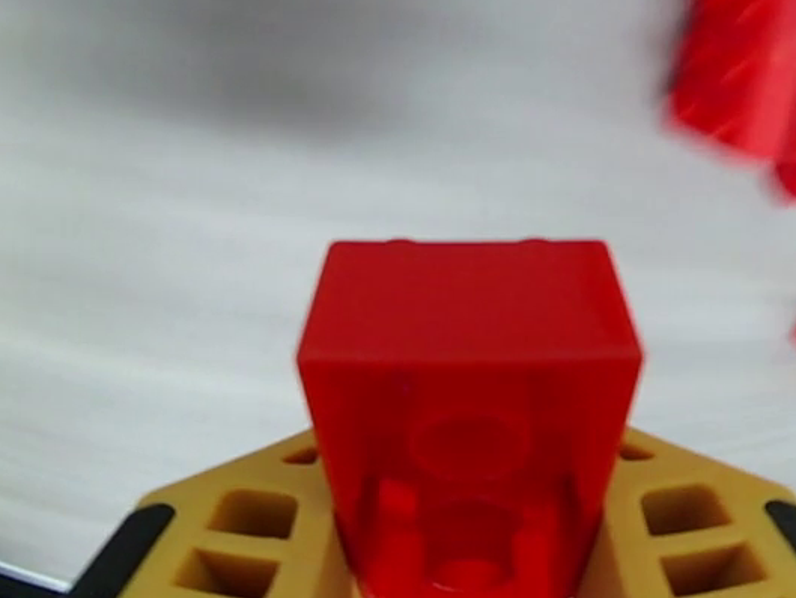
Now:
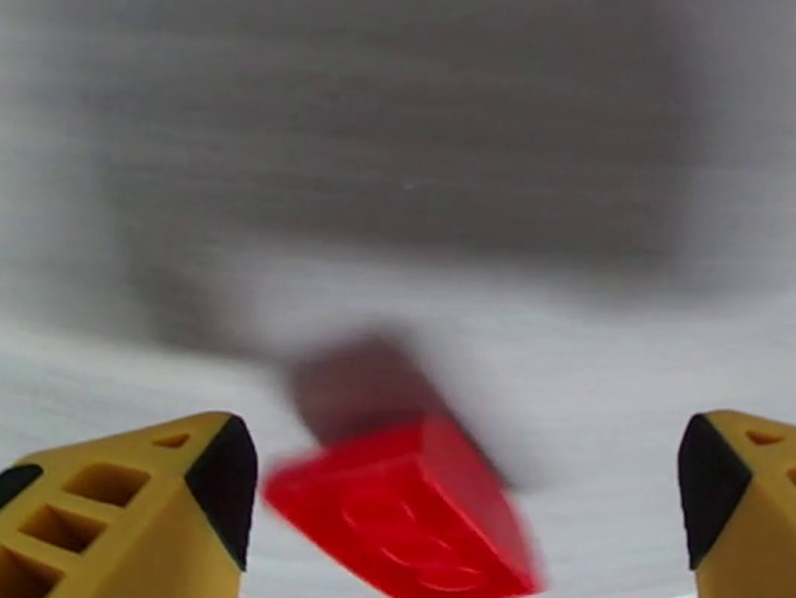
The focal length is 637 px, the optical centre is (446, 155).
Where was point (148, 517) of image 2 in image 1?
on the gripper
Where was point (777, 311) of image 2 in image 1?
[672, 351]
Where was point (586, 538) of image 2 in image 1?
hidden
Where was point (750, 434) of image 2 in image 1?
on the gripper
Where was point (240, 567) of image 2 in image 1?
on the gripper
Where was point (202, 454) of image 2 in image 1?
on the gripper
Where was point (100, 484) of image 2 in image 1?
on the gripper
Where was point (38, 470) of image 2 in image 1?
on the gripper
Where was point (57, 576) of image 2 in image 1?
on the gripper
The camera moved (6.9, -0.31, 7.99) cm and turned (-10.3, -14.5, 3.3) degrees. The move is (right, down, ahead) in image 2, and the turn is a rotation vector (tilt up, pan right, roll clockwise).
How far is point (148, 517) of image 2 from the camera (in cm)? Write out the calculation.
In image 1: it moves with the camera, so can't triangulate
Depth by eye ≈ 5.8 cm
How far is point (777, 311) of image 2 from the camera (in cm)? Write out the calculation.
In image 1: (672, 351)
Lens distortion: too large to triangulate
Depth by eye ≈ 11.1 cm
